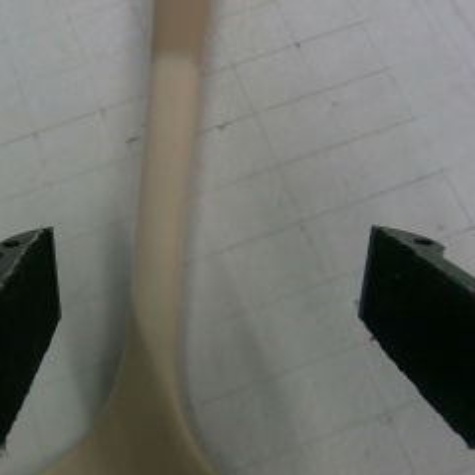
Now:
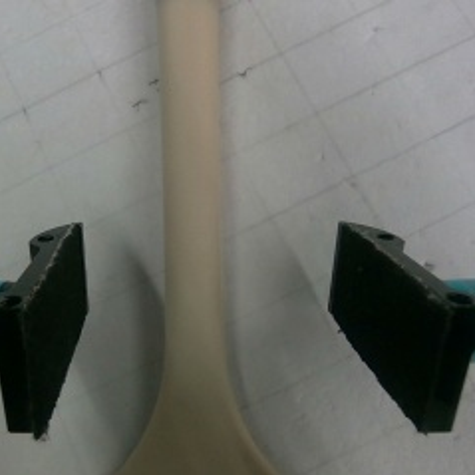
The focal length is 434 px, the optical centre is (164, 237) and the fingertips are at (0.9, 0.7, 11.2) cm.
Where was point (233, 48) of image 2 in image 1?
[215, 105]
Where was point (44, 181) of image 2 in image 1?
[44, 195]
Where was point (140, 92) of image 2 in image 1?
[134, 131]
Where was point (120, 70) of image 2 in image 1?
[119, 111]
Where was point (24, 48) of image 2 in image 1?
[42, 83]
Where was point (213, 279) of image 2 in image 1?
[172, 293]
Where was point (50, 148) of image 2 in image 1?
[53, 168]
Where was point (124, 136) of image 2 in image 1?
[115, 165]
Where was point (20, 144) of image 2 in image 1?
[28, 161]
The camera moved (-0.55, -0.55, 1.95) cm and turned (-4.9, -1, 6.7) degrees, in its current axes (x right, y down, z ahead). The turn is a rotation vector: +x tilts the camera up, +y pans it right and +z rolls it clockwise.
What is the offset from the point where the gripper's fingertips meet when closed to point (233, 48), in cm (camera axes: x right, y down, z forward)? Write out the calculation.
Match in image 1: (215, 105)
Lens distortion: small
With the camera's turn undone = (215, 105) rotated by (4.9, 1, -6.7) degrees = (206, 57)
Shift in x = 206 - 233 = -27 px
Pixels from centre = 206 - 164 = 42 px
Depth = (focal length * move right - pixels from centre * move ahead) / shift = (434 * (-0.55) - 42 * 1.95) / (-27) = (-238.7 - 81.9) / (-27) = -320.6 / (-27) = 11.9 cm
Right of the camera = (x - centre x) * depth / focal length = (233 - 164) * 11.9 / 434 = 1.9 cm
Down from the camera = (y - centre y) * depth / focal length = (48 - 237) * 11.9 / 434 = -5.2 cm
From the fingertips = (right, down, depth) - fingertips = (1.9, -5.2, 11.9) - (0.9, 0.7, 11.2) = (1.0, -5.9, 0.7) cm
Between the fingers? no
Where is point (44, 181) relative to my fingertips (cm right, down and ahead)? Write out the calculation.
Match in image 1: (44, 195)
Lens distortion: small
With the camera's turn undone = (44, 195) rotated by (4.9, 1, -6.7) degrees = (45, 172)
Shift in y = 172 - 181 = -9 px, too small to triangulate
Depth: about 11.8 cm
Right of the camera = (x - centre x) * depth / focal length = (44 - 164) * 11.8 / 434 = -3.3 cm
Down from the camera = (y - centre y) * depth / focal length = (181 - 237) * 11.8 / 434 = -1.5 cm
From the fingertips = (right, down, depth) - fingertips = (-3.3, -1.5, 11.8) - (0.9, 0.7, 11.2) = (-4.2, -2.2, 0.6) cm
Between the fingers? no
